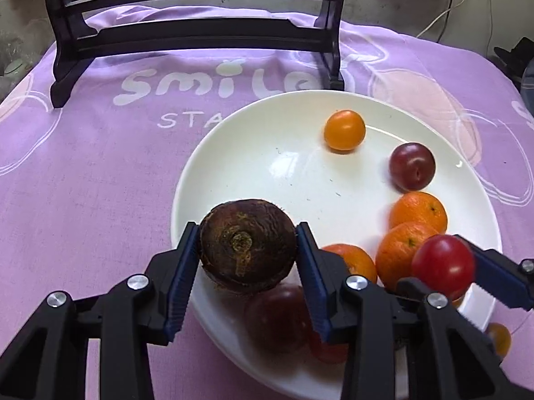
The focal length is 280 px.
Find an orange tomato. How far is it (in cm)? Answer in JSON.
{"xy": [344, 131], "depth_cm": 22.2}
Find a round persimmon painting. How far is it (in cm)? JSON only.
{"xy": [196, 32], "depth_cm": 30.8}
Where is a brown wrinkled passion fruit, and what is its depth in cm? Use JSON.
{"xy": [248, 244], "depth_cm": 10.3}
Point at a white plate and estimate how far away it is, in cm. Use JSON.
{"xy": [277, 154], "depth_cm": 23.2}
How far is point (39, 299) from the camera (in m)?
0.144
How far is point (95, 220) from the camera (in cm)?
19.1
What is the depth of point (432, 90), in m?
0.300
